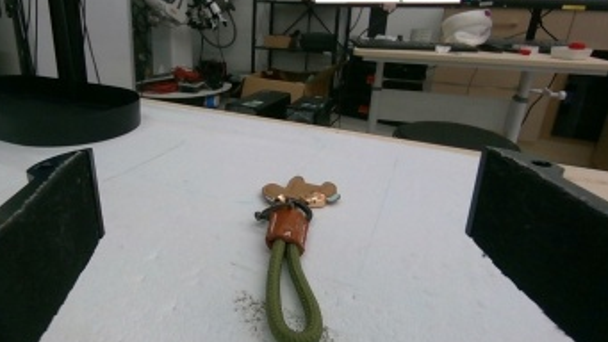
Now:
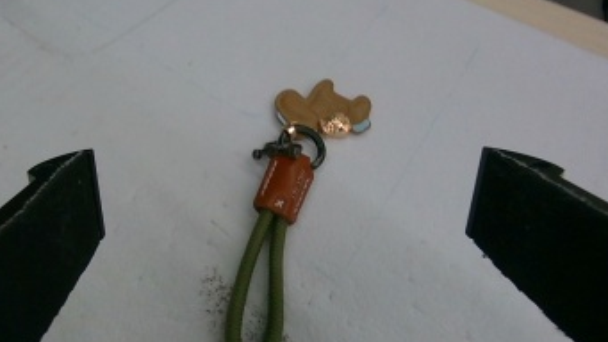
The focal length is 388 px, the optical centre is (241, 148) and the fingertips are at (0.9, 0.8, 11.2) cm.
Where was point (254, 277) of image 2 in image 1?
[282, 285]
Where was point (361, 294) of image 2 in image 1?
[378, 291]
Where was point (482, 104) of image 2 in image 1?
[415, 183]
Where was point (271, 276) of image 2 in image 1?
[297, 283]
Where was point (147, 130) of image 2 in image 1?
[159, 218]
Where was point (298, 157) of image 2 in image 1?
[294, 207]
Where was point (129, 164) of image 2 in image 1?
[147, 238]
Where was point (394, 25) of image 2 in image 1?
[334, 152]
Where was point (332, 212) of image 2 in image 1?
[331, 246]
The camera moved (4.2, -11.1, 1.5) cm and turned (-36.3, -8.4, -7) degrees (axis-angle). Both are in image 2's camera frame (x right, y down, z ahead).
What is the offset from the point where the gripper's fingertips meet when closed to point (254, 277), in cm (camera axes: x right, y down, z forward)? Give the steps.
Match in image 1: (282, 285)
Lens distortion: small
With the camera's turn undone = (282, 285) rotated by (36.3, 8.4, 7) degrees = (340, 39)
Parallax in y = 39 - 277 = -238 px
Pixels from centre = 39 - 148 = -109 px
Depth = (focal length × move down - pixels from centre × move ahead) / parallax = (388 × (-11.1) - (-109) × 1.5) / (-238) = (-4306.8 - (-163.5)) / (-238) = -4143.3 / (-238) = 17.4 cm
Right of the camera = (x - centre x) × depth / focal length = (254 - 241) × 17.4 / 388 = 0.6 cm
Down from the camera = (y - centre y) × depth / focal length = (277 - 148) × 17.4 / 388 = 5.8 cm
Offset = (right, down, depth) - fingertips = (0.6, 5.8, 17.4) - (0.9, 0.8, 11.2) = (-0.3, 5.0, 6.2) cm
Between the fingers? no
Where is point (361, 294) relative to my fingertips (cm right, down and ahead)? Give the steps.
Match in image 1: (378, 291)
Lens distortion: small
With the camera's turn undone = (378, 291) rotated by (36.3, 8.4, 7) degrees = (437, 57)
Parallax in y = 57 - 294 = -237 px
Pixels from centre = 57 - 148 = -91 px
Depth = (focal length × move down - pixels from centre × move ahead) / parallax = (388 × (-11.1) - (-91) × 1.5) / (-237) = (-4306.8 - (-136.5)) / (-237) = -4170.3 / (-237) = 17.6 cm
Right of the camera = (x - centre x) × depth / focal length = (361 - 241) × 17.6 / 388 = 5.4 cm
Down from the camera = (y - centre y) × depth / focal length = (294 - 148) × 17.6 / 388 = 6.6 cm
Offset = (right, down, depth) - fingertips = (5.4, 6.6, 17.6) - (0.9, 0.8, 11.2) = (4.5, 5.8, 6.4) cm
Between the fingers? no
